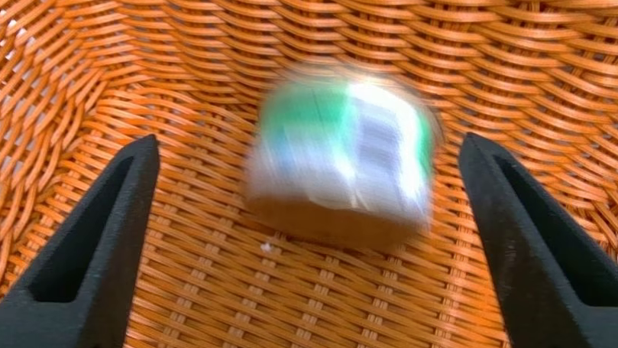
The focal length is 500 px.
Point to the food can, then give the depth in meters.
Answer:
(340, 160), 0.154 meters

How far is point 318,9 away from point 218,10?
41 millimetres

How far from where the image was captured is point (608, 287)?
0.08 metres

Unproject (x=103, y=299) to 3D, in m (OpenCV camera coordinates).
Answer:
(-0.033, 0.020, 0.077)

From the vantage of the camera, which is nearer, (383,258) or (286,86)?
(286,86)

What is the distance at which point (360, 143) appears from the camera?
0.16 meters

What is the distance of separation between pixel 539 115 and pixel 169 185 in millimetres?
145

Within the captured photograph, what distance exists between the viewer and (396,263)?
20.0 cm

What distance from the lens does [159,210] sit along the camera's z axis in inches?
8.07

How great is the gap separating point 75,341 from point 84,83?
6.99 inches

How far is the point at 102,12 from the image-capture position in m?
0.20

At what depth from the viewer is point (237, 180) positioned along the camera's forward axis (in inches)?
8.37

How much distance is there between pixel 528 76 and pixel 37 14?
183mm

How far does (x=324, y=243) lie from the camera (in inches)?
7.79

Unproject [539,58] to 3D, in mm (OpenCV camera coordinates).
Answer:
(74, -37, 167)

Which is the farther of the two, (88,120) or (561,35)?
(88,120)

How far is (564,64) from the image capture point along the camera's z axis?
0.17 m

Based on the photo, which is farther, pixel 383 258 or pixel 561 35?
pixel 383 258
